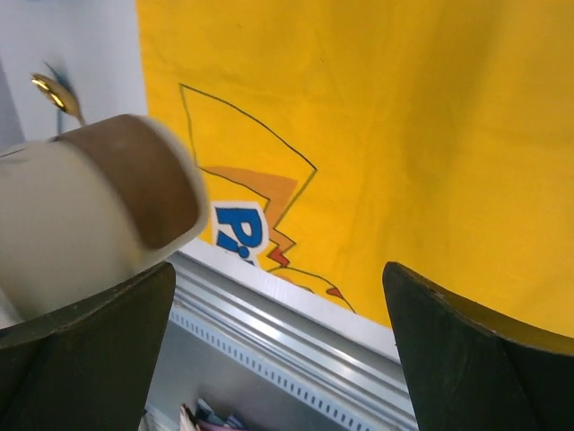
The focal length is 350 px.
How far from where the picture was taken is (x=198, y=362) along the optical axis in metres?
0.603

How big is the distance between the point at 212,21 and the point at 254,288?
30.0 centimetres

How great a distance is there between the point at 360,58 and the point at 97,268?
235 millimetres

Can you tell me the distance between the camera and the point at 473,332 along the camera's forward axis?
0.080 meters

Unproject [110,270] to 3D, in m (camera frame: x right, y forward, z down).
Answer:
(-0.063, 0.124, 0.019)

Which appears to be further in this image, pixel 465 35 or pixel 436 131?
pixel 436 131

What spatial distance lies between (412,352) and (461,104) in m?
0.195

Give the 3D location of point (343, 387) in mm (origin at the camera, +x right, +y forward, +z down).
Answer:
(71, 435, 210)

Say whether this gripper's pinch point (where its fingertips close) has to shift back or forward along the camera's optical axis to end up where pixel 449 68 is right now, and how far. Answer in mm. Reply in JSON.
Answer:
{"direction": "forward", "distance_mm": 90}

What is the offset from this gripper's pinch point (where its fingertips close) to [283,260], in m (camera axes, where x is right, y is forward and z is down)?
(0.000, 0.249, 0.027)

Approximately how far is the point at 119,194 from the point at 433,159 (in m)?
0.227

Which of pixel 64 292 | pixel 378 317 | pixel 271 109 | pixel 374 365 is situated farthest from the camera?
pixel 374 365

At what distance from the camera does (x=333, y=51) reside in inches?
10.83

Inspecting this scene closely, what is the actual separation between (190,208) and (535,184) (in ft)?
0.762

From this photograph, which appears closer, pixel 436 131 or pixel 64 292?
pixel 64 292

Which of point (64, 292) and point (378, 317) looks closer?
point (64, 292)

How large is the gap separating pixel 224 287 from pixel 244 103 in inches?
10.03

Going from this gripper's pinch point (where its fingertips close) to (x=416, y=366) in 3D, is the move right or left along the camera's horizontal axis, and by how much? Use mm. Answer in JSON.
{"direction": "right", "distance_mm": 46}

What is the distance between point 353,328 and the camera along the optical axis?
38.8cm

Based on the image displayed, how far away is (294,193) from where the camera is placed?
350 mm

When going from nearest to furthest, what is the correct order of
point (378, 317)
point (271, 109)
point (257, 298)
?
point (271, 109)
point (378, 317)
point (257, 298)

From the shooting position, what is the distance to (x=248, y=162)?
1.199 feet

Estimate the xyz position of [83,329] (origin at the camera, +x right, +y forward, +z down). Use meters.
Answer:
(-0.048, 0.082, 0.026)

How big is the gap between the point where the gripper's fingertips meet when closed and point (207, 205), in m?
0.042

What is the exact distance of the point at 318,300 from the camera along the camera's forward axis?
39.7 cm

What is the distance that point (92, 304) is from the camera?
0.096 meters

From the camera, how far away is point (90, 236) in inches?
4.64
